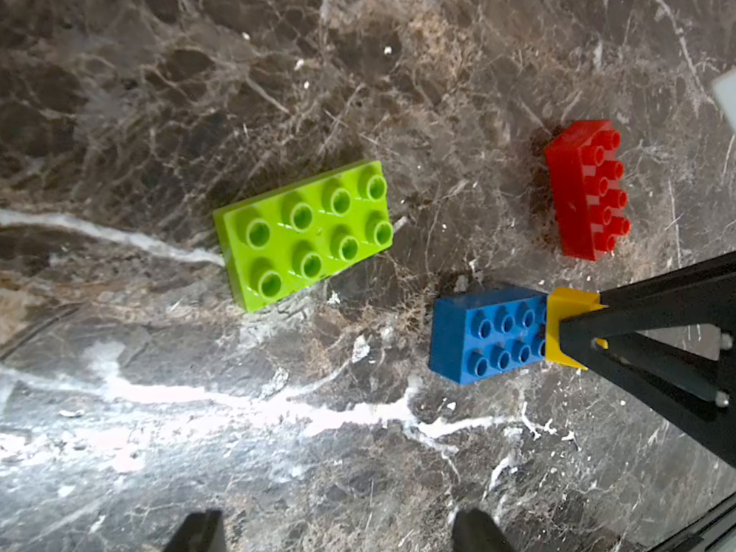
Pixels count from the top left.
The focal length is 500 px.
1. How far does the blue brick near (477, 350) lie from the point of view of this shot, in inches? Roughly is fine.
Looks like 9 in.
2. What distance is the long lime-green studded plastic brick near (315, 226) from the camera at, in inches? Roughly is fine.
That's 7 in.
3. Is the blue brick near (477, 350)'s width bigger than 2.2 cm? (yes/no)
yes
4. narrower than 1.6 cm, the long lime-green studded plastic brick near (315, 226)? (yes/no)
no
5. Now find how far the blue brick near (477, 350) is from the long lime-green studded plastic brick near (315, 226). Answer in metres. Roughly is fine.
roughly 0.10 m
